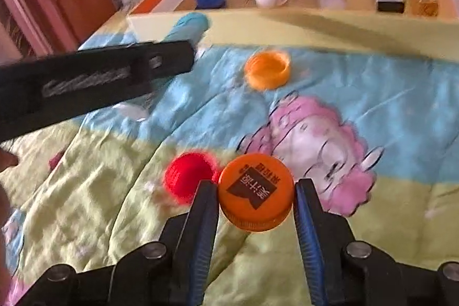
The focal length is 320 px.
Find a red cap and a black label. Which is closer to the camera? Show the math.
Red cap: pixel (188, 167), depth ≈ 17.4 cm
Black label: pixel (256, 190), depth ≈ 11.8 cm
Depths: 11.8 < 17.4
Answer: black label
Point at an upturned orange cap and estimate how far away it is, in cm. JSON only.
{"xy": [268, 68], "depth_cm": 22.1}
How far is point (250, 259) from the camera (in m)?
0.138
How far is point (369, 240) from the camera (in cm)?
13.2
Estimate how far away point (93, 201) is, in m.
0.179
